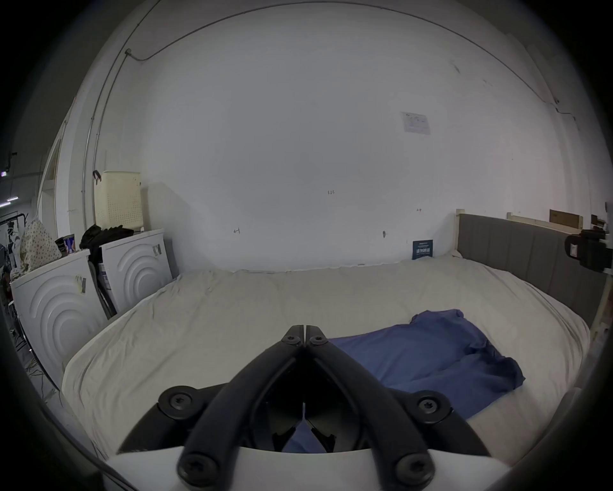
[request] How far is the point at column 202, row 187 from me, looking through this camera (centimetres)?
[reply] 112
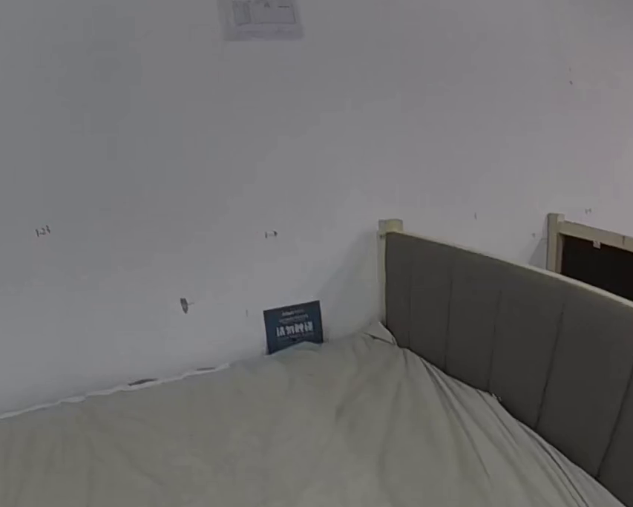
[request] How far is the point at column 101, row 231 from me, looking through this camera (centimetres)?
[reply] 102
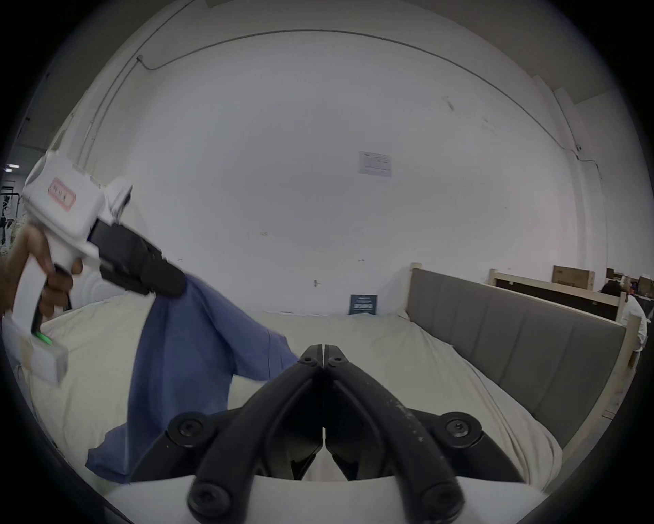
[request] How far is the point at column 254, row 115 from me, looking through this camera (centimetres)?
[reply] 106
